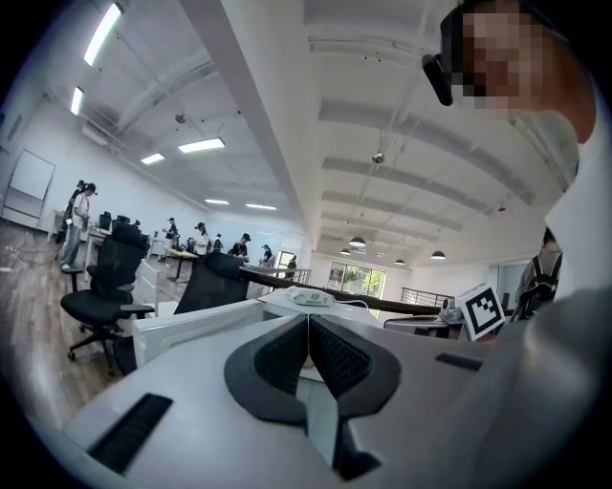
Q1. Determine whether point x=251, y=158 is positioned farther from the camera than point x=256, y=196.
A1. no

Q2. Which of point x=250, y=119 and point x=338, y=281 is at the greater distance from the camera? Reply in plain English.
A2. The more distant is point x=338, y=281.

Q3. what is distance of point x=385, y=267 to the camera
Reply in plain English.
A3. 5.87 meters, roughly.

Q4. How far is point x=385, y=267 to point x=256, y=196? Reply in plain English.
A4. Close to 6.27 meters.

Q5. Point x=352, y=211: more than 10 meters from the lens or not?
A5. no

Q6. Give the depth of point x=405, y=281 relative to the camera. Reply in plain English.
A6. 5.69 meters or so.

